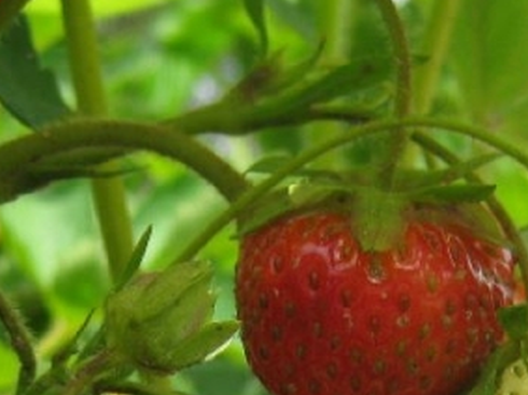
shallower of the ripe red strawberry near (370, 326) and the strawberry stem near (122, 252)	ripe red strawberry
